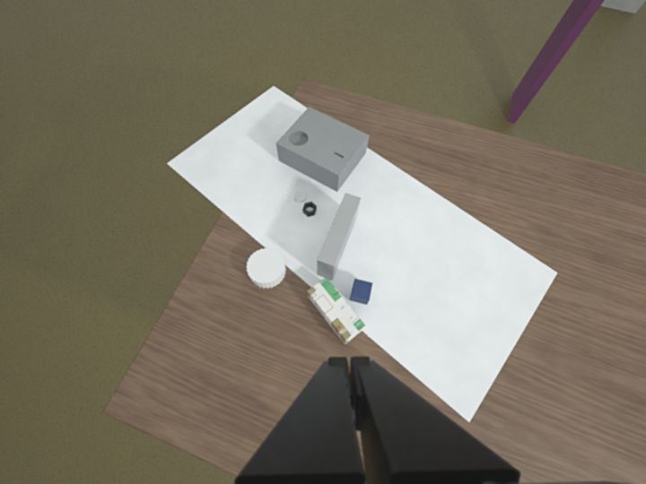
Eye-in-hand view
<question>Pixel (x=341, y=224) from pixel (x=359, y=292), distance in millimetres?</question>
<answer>90</answer>
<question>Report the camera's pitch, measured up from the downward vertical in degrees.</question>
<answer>25</answer>
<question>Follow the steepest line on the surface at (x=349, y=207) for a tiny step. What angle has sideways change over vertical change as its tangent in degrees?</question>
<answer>90</answer>
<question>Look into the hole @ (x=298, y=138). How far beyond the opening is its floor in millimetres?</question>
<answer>10</answer>
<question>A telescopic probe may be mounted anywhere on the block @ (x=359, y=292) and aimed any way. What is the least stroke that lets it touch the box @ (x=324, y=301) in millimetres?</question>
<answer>10</answer>
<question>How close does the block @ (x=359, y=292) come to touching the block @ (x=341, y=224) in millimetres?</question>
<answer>28</answer>
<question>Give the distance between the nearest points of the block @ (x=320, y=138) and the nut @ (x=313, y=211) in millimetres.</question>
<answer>41</answer>
